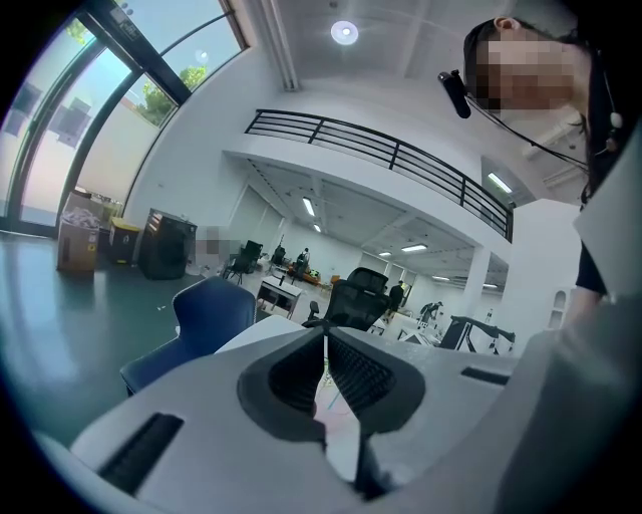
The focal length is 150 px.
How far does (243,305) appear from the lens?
626 millimetres

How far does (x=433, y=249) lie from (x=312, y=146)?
3.89 metres

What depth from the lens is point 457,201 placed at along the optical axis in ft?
6.81

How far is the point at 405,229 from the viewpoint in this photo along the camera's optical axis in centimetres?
332.3

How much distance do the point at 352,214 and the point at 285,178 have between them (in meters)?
1.88

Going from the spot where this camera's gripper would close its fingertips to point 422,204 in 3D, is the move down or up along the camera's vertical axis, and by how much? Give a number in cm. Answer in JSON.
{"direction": "up", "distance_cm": 79.7}

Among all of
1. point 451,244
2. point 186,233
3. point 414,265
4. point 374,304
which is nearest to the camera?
point 374,304

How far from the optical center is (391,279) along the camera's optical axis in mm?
4961

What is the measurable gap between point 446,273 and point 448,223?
375.0 centimetres

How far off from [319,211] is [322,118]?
257.0cm

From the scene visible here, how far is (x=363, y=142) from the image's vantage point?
7.355 ft

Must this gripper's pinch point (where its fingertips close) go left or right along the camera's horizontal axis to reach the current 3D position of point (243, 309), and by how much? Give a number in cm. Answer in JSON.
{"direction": "left", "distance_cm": 36.8}

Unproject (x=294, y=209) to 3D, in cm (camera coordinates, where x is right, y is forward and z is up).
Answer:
(-104.0, 536.8, 167.8)

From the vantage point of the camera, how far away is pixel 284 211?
210.92 inches

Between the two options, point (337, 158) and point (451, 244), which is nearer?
point (337, 158)

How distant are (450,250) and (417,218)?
1560mm

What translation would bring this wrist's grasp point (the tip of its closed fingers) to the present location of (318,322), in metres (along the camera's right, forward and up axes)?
(-0.028, 0.573, -0.270)

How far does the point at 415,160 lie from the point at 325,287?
419.4 centimetres

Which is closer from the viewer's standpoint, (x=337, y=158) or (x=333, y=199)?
(x=337, y=158)

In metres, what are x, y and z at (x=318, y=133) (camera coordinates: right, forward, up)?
(-0.077, 2.298, 2.205)

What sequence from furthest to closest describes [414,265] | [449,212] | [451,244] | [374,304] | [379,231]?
[414,265], [379,231], [451,244], [449,212], [374,304]

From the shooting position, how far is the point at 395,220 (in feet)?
9.95

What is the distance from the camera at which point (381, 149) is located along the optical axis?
2.21 metres

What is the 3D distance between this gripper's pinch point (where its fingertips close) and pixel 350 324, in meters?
1.18

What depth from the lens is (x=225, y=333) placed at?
563 millimetres

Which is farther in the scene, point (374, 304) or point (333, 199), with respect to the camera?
point (333, 199)

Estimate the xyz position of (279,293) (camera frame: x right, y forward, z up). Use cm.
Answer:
(-64.8, 217.3, -57.9)
